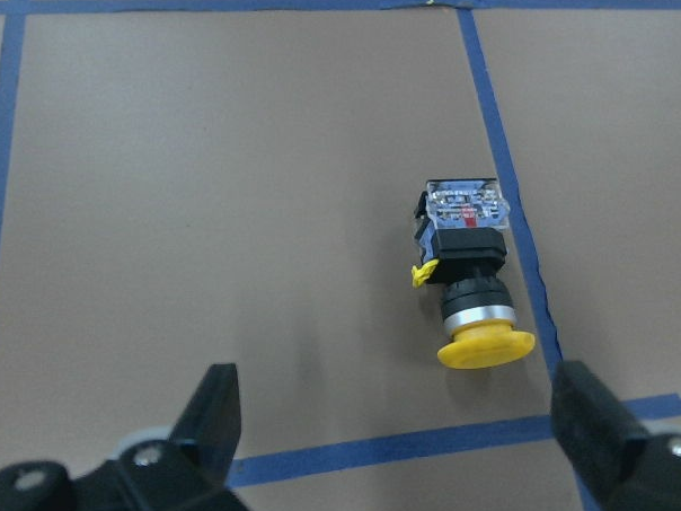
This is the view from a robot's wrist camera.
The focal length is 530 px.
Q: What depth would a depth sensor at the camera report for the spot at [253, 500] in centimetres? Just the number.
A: 20.2
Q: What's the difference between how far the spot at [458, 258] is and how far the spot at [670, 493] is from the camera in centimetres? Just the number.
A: 13.1
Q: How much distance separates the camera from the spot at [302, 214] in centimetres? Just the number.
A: 24.8
